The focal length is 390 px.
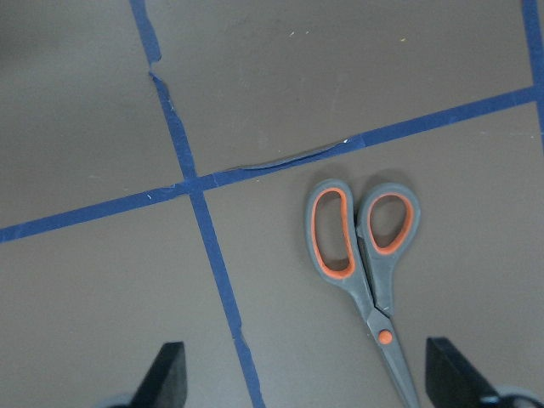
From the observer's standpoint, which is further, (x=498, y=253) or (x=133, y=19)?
(x=498, y=253)

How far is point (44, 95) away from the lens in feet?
0.848

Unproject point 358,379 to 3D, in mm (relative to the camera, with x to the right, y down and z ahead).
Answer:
(64, 130, 295)

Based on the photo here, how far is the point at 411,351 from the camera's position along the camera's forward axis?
0.290m

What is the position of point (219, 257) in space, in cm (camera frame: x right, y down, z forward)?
(-3.8, 3.7, 27.8)

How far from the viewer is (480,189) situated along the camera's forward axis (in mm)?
269

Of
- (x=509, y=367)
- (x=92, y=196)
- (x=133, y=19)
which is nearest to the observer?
(x=133, y=19)

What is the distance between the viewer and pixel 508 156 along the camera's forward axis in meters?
0.265

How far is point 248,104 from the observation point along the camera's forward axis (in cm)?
25.9

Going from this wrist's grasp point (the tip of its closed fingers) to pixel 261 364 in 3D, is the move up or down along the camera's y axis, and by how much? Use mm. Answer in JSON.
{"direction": "down", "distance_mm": 60}

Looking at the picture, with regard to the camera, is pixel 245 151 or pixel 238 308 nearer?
pixel 245 151

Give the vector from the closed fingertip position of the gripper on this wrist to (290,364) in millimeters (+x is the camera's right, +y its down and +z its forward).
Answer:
(1, 60, 132)

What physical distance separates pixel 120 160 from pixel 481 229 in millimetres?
252

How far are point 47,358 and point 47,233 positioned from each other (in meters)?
0.096

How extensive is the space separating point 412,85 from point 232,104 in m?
0.118

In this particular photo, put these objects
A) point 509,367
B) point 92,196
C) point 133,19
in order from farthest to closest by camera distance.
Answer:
point 509,367
point 92,196
point 133,19

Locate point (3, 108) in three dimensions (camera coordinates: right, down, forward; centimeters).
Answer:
(-17.8, -6.4, 26.0)

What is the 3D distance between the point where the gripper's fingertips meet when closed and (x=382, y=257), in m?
0.126

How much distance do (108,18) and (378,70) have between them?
0.176 m

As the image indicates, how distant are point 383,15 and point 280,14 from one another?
2.58 inches

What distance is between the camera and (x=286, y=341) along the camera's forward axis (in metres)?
0.289

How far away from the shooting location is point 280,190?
26.9cm

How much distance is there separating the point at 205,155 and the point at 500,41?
0.671 ft

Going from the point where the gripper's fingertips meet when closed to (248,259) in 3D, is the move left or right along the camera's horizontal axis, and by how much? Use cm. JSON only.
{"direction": "left", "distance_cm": 2.9}

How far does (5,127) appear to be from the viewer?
0.262 metres

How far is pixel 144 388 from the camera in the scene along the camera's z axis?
0.370ft
